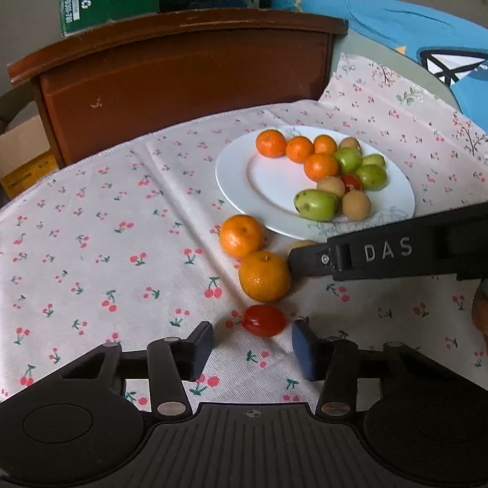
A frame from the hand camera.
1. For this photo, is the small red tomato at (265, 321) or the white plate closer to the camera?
the small red tomato
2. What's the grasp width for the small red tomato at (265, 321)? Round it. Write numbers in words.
three centimetres
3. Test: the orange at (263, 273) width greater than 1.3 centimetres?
yes
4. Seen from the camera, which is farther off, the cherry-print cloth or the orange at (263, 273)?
the cherry-print cloth
